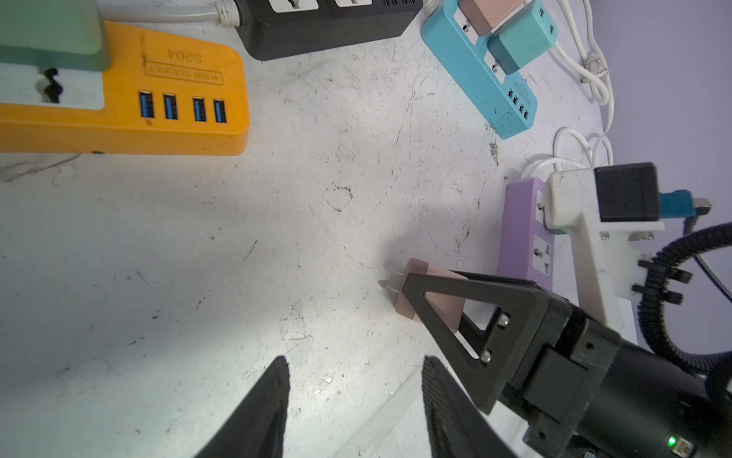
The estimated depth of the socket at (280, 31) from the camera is 166 millimeters.
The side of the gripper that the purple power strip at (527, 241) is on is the right.
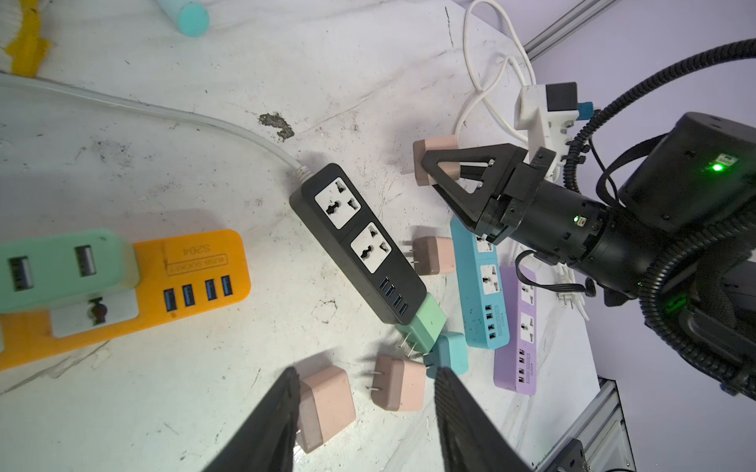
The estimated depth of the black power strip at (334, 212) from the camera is 239 millimeters.
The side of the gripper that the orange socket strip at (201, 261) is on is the left.
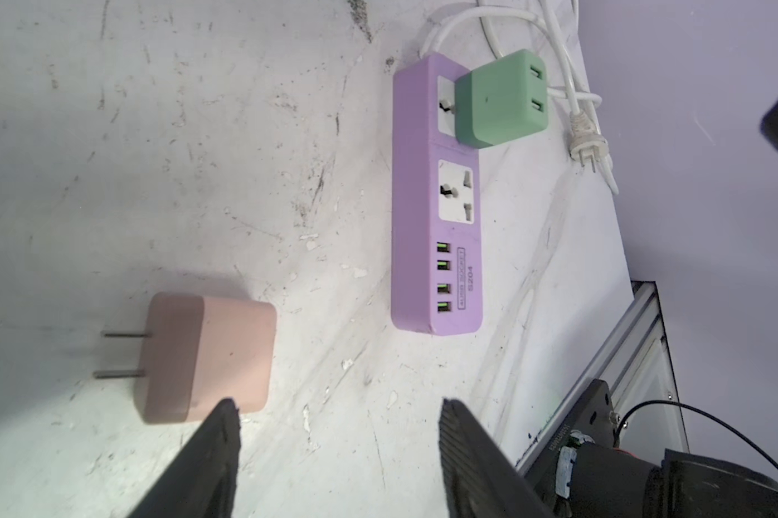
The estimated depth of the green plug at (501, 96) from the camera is 211 millimeters.
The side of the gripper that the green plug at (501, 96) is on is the right.
